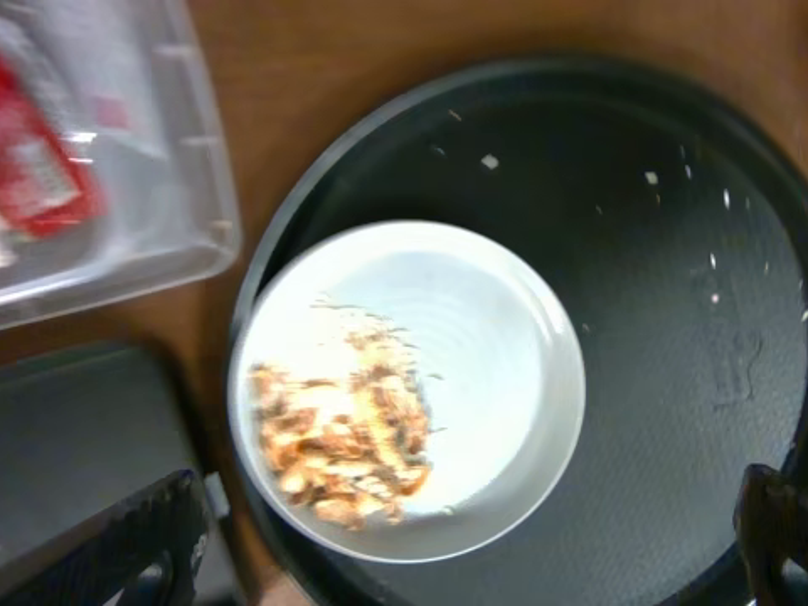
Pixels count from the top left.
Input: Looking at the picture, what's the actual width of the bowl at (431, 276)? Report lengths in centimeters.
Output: Around 19.0 centimeters
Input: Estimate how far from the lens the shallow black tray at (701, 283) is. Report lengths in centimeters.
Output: Around 32.6 centimeters
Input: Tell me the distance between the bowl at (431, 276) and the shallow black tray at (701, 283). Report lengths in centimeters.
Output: Around 16.0 centimeters
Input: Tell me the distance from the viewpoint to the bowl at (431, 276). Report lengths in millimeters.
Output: Around 305 millimeters
